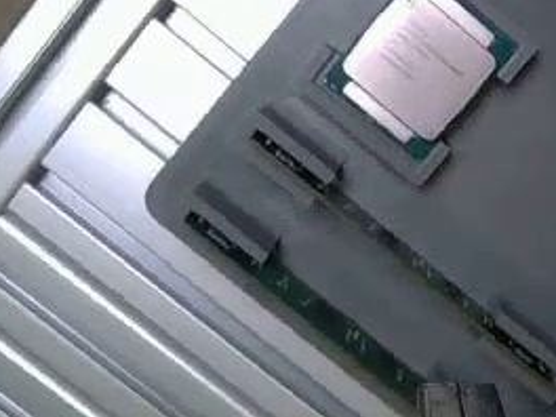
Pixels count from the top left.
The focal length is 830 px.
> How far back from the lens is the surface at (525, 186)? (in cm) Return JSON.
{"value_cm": 29.5}
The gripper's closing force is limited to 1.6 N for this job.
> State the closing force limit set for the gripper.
The gripper's closing force is limited to 1.6 N.
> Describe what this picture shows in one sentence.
A dark grey holder carrying computer parts with green circuit boards rests on a pale, ridged surface.
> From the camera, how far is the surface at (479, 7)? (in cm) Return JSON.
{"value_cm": 27.5}
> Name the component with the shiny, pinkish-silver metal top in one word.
CPU
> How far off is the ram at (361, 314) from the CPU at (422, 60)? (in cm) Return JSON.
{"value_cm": 9.8}
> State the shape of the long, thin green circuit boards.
Narrow, straight strips
